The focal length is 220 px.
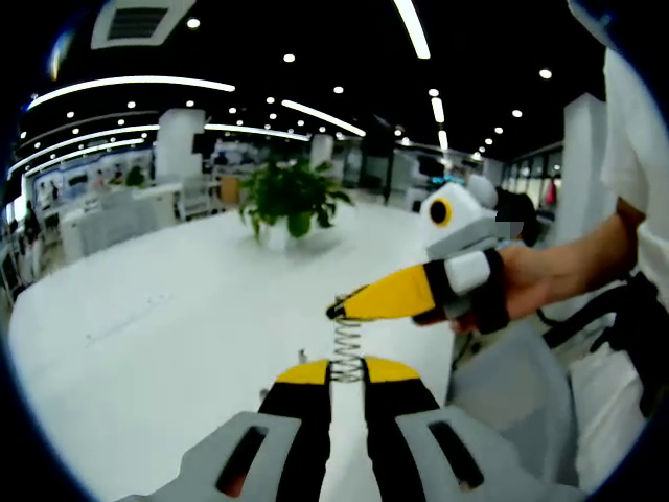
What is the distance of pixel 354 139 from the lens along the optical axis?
5100mm

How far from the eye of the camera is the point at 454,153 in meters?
4.775

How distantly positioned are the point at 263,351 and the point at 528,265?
37.6cm

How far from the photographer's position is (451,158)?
482.9cm

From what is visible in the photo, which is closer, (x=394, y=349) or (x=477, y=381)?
(x=477, y=381)

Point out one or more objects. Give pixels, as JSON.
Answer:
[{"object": "spring", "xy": [347, 342]}]

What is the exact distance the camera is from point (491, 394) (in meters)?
0.209

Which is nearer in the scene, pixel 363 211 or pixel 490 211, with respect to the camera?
pixel 490 211

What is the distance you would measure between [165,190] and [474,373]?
3.101 metres

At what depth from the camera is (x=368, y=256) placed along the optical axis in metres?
0.750

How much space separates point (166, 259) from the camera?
1.801ft

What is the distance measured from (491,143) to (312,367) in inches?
252.74

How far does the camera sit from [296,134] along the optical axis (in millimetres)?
5210

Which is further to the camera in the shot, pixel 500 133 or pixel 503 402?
pixel 500 133

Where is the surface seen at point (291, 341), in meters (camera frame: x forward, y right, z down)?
(0.361, -0.088, 0.149)

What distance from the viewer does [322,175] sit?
2.208 feet

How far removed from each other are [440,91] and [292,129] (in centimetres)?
384.9

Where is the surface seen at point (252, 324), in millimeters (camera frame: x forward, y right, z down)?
(382, -168, 130)
